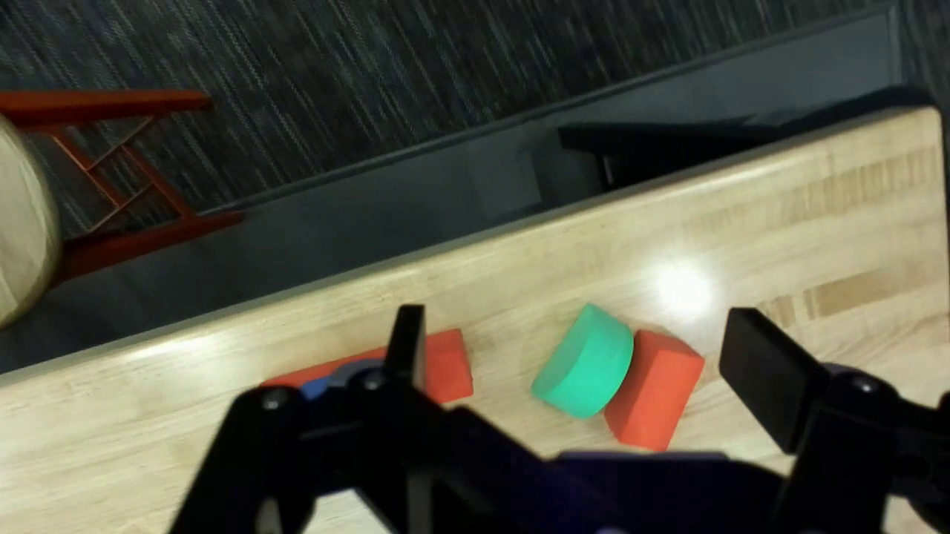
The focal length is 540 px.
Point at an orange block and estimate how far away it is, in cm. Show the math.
Position in the image: (644, 409)
Opposite edges: (630, 444), (674, 338)
Size in pixels = sqrt((674 - 630)^2 + (444 - 338)^2) = 115 px
True size ≈ 8.2 cm
Distance from the camera = focal length * true size / size in pixels = 540 * 8.2 / 115 = 38.5 cm
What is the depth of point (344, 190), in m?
1.367
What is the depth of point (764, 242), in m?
0.396
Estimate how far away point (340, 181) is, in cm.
135.9
